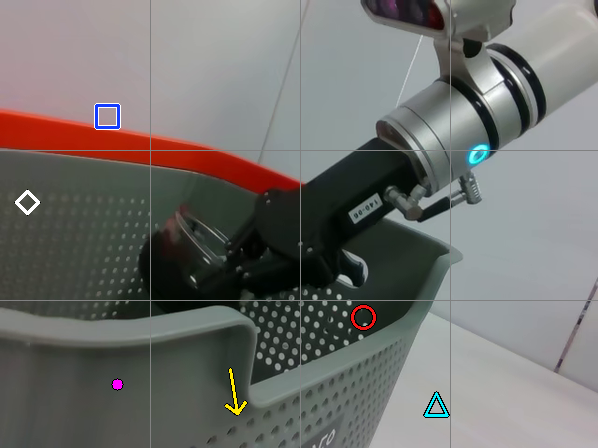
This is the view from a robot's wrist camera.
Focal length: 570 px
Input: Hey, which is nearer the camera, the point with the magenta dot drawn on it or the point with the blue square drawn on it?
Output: the point with the magenta dot drawn on it
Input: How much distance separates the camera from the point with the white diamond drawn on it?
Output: 15.2 inches
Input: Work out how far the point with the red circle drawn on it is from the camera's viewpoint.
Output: 17.7 inches
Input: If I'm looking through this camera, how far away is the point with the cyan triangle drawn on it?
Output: 24.4 inches
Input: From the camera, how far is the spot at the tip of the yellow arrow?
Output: 7.7 inches
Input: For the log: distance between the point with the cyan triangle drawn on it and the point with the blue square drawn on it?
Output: 17.4 inches
